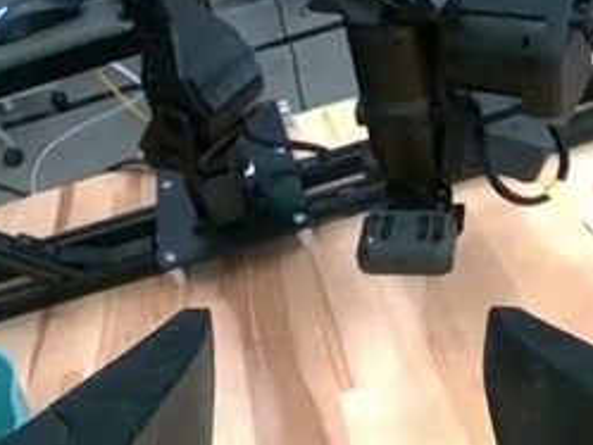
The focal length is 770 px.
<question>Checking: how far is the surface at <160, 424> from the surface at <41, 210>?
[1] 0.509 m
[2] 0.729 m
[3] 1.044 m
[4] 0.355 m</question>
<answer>2</answer>
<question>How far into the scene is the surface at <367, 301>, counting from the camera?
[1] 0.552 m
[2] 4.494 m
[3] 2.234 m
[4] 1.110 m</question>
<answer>1</answer>
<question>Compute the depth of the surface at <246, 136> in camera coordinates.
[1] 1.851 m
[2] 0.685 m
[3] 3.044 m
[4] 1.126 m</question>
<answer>2</answer>
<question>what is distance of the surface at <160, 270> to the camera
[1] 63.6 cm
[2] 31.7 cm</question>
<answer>1</answer>
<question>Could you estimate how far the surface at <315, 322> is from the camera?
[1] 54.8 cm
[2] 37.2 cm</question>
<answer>1</answer>
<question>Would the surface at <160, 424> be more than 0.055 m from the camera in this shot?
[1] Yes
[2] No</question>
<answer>1</answer>
